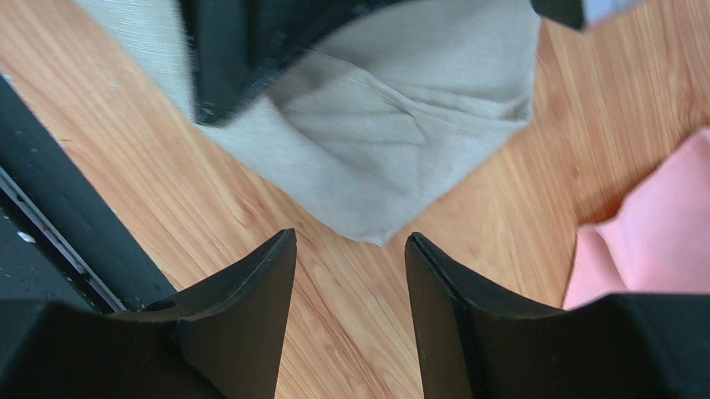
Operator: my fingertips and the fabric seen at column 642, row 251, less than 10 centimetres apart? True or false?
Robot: False.
